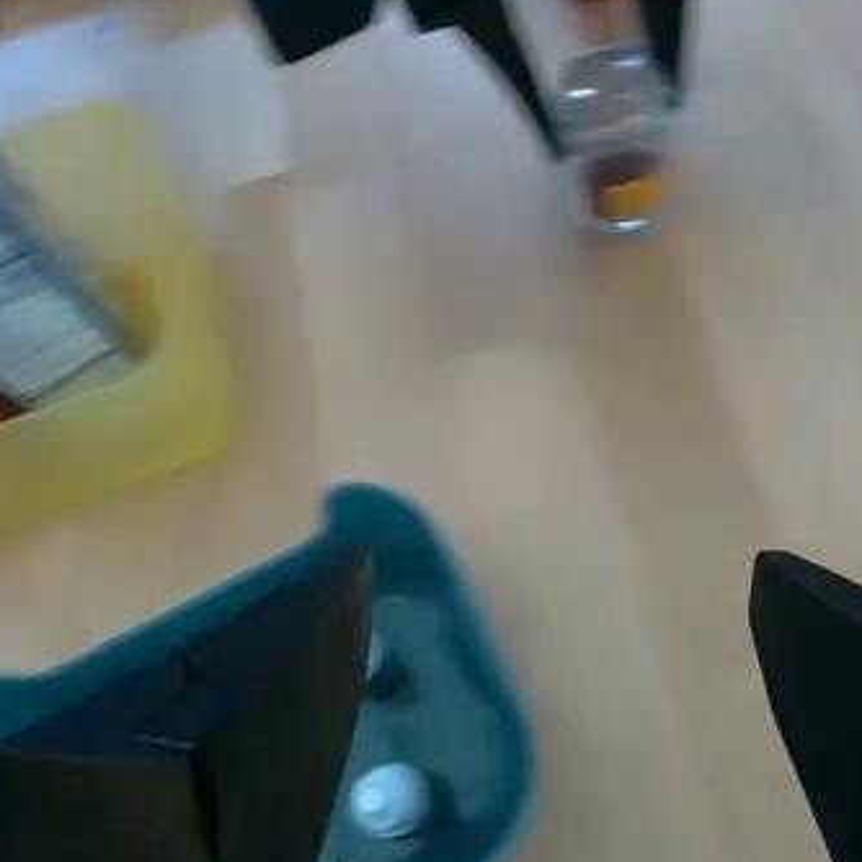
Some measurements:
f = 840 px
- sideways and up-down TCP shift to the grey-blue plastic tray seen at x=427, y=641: 0.028 m to the left, 0.092 m down
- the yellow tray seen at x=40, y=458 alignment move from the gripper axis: 0.151 m to the left, 0.040 m down
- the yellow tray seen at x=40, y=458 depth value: 0.264 m
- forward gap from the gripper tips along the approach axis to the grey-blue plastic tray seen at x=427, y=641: 0.126 m
